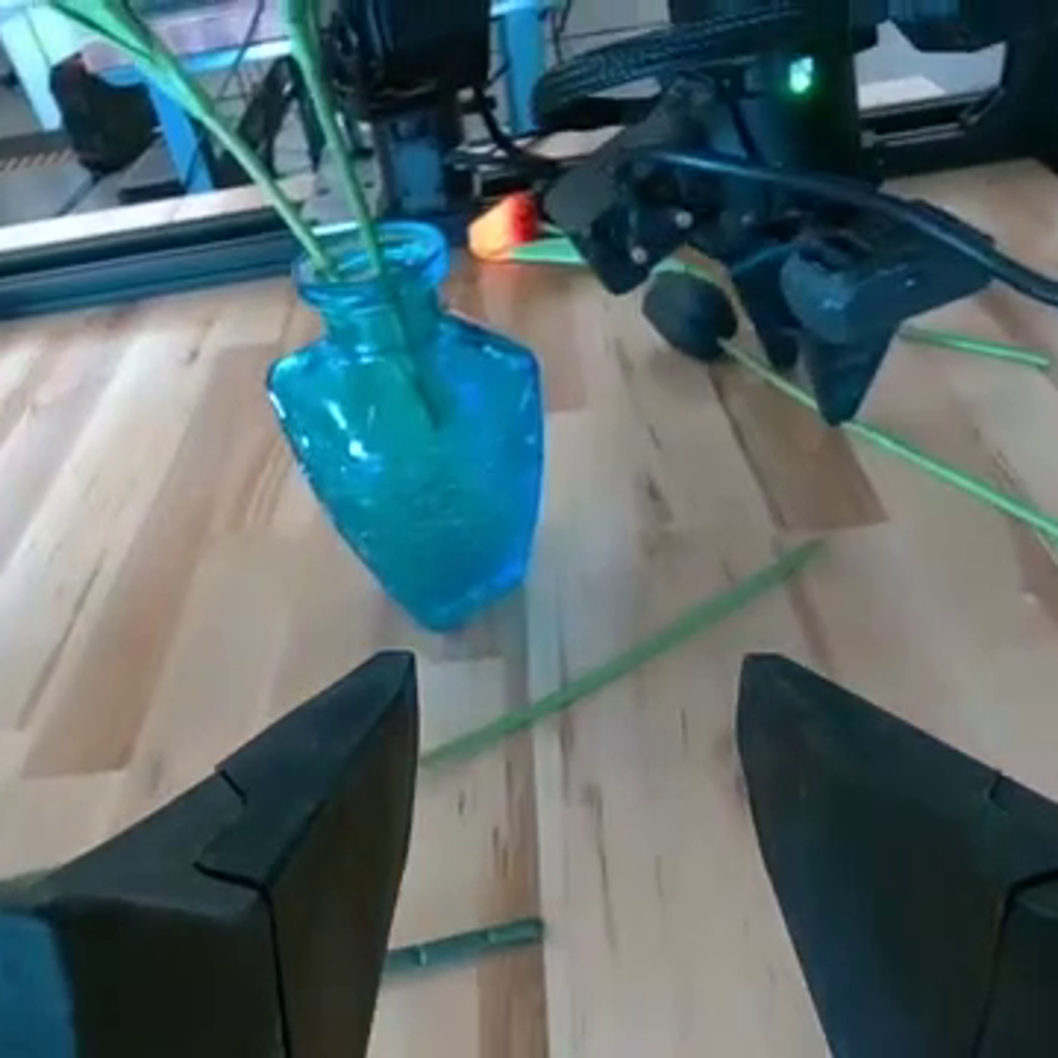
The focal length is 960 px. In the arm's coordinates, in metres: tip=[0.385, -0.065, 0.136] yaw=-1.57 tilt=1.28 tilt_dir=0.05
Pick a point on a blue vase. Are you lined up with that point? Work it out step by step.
Blue vase: at (409, 395)
Spot straight below the gripper: below the picture
Error right in the picture: about -0.048 m
Error up in the picture: about 0.174 m
Picture right, in the arm's axes = (cos(yaw), sin(yaw)) = (cos(-1.57), sin(-1.57)) = (0.001, -1.000)
Picture up, in the arm's axes = (-sin(yaw), cos(yaw)) = (1.000, 0.001)
Move = error right * picture right + error up * picture up = -0.048 * (0.001, -1.000) + 0.174 * (1.000, 0.001) = (0.174, 0.048) m
New position = tip + move = (0.385, -0.065) + (0.174, 0.048) = (0.559, -0.017) m
Length of the move = sqrt(0.174^2 + 0.048^2) = 0.180 m
Lined up (within 0.02 m)? 0.180 >= 0.02, so no
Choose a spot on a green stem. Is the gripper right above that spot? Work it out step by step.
Green stem: at (1056, 530)
Spot straight below the gripper: below the picture
Error right in the picture: about 0.157 m
Error up in the picture: about 0.186 m
Picture right, in the arm's axes = (cos(yaw), sin(yaw)) = (cos(-1.57), sin(-1.57)) = (0.001, -1.000)
Picture up, in the arm's axes = (-sin(yaw), cos(yaw)) = (1.000, 0.001)
Move = error right * picture right + error up * picture up = 0.157 * (0.001, -1.000) + 0.186 * (1.000, 0.001) = (0.186, -0.157) m
New position = tip + move = (0.385, -0.065) + (0.186, -0.157) = (0.571, -0.222) m
Length of the move = sqrt(0.186^2 + (-0.157)^2) = 0.243 m
Lined up (within 0.02 m)? 0.243 >= 0.02, so no
